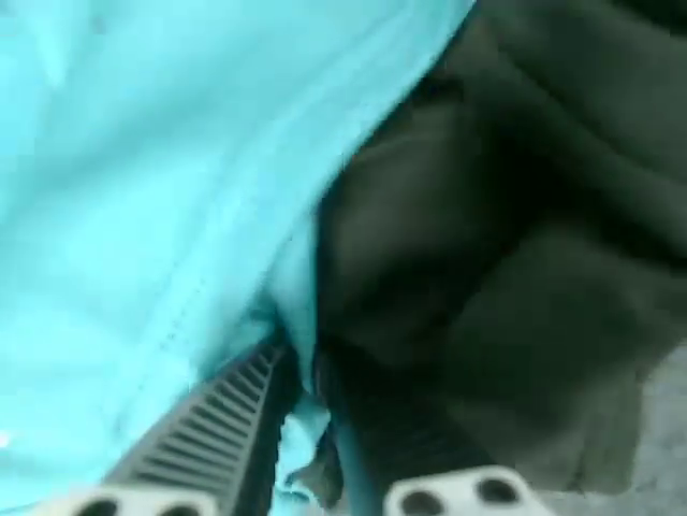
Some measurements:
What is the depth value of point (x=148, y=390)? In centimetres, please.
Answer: Maybe 13.9 centimetres.
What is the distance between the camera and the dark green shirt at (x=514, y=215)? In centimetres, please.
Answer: The camera is 12.3 centimetres from the dark green shirt at (x=514, y=215).
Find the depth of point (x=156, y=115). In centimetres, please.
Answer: The camera is 11.7 centimetres from point (x=156, y=115).
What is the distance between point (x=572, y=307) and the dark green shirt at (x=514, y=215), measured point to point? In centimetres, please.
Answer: About 2.9 centimetres apart.
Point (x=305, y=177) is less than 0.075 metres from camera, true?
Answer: no
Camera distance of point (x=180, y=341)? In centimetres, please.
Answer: Roughly 13.3 centimetres from the viewpoint.
